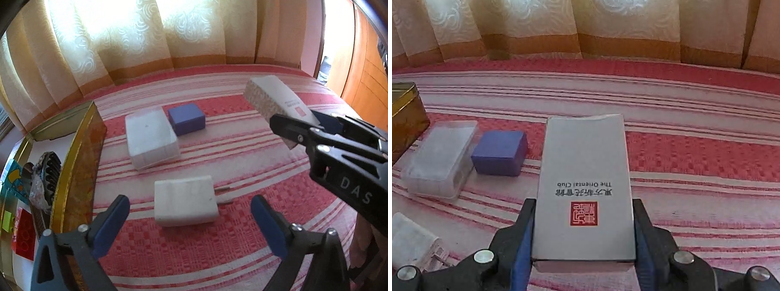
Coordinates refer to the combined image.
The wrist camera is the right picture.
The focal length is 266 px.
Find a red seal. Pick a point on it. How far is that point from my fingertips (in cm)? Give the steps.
Where the fingertips would meet: at (583, 211), depth: about 12.9 cm
Red seal: at (584, 213), depth: about 10.3 cm
Ahead = object depth - fingertip depth = 10.3 - 12.9 = -2.6 cm
Right of the fingertips: about 0.0 cm
Down from the fingertips: about -0.6 cm
Straight-line distance = sqrt(ahead^2 + right^2 + down^2) = sqrt((-2.6)^2 + 0.0^2 + (-0.6)^2) = 2.7 cm
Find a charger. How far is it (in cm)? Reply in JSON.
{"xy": [406, 240], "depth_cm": 13.3}
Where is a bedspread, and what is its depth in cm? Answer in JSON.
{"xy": [772, 207], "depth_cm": 16.1}
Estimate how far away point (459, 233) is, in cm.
16.4
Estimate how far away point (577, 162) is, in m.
0.119
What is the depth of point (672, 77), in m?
0.328
